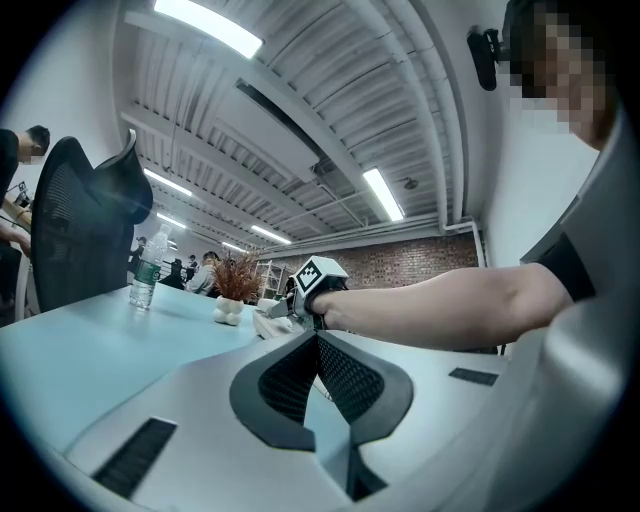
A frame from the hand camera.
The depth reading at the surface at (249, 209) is 12.5 feet.
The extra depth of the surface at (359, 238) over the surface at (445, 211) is 5.9 feet.
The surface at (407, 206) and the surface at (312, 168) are 6.9 feet apart.
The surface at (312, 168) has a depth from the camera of 6.9 feet.
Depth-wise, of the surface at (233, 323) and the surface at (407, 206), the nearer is the surface at (233, 323).
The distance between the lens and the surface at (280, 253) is 17.4 feet.
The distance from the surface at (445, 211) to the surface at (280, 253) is 15.9 feet.
